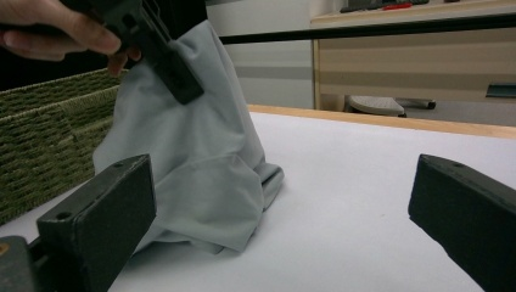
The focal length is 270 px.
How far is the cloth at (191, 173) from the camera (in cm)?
23.8
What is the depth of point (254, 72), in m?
1.756
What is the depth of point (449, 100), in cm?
122.6
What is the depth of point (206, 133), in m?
0.239
